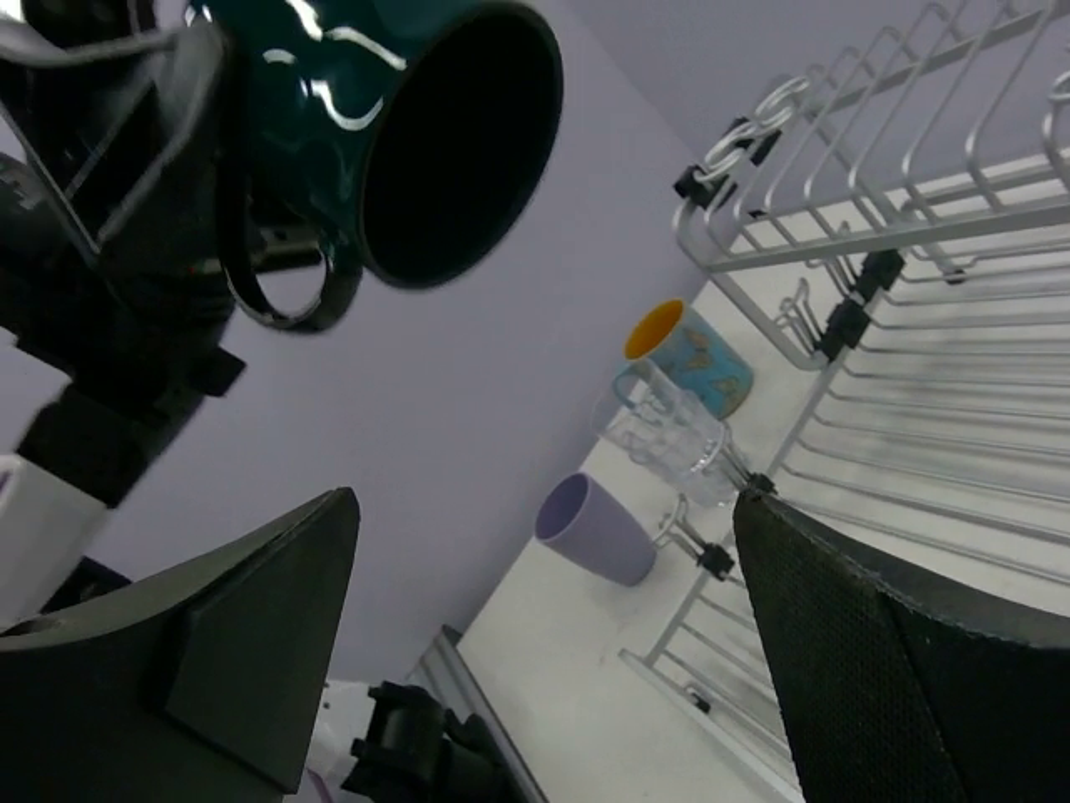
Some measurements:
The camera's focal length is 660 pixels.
With one ping from a sonar on the camera, would it pick up the echo off the teal mug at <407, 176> before the one off the purple cup?
Answer: yes
To put a marker next to the purple cup on the side nearest the teal mug, should it go on the left or right of the purple cup in the photo?
Answer: left
In the camera image, which way should you move to go from the teal mug toward the purple cup, left or right?
Answer: right
Where, left or right, would the rack at <927, 444> be in a left-right mirrored copy of the picture?
Answer: left
